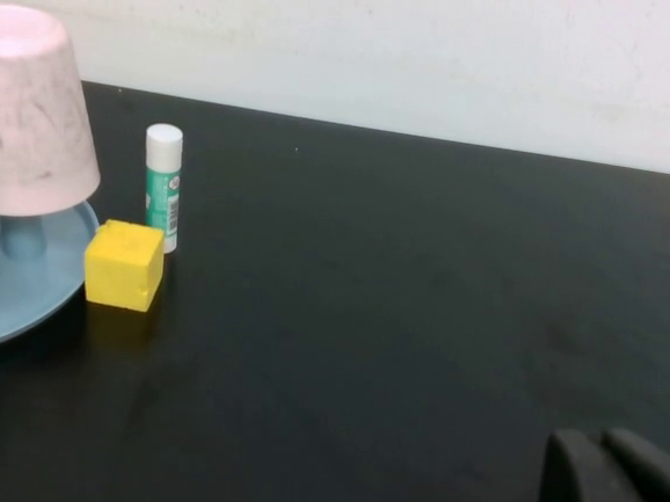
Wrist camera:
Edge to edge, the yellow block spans 4.3 centimetres.
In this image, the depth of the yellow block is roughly 35.9 centimetres.
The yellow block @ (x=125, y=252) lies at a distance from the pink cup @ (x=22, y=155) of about 7.0 centimetres.
